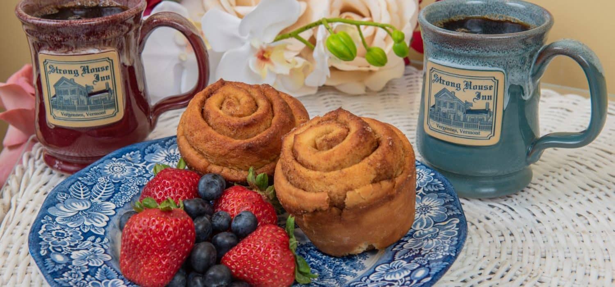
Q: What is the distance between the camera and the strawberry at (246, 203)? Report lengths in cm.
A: 58.1
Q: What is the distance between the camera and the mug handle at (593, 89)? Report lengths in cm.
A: 61.5
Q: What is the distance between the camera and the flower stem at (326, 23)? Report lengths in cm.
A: 75.3
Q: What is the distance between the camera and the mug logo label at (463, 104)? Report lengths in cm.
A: 62.6
